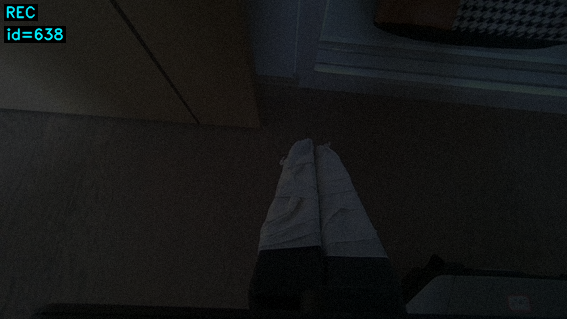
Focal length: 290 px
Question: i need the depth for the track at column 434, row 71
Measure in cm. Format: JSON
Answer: {"result_cm": 74.1}

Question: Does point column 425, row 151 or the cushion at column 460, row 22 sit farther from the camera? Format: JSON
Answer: {"result": "point column 425, row 151"}

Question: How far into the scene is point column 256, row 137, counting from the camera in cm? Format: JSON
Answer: {"result_cm": 75.6}

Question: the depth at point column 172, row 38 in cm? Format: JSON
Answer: {"result_cm": 42.1}

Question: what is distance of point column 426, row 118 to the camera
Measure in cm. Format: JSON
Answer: {"result_cm": 78.2}

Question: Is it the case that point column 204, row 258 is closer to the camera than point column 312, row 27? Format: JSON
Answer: {"result": false}

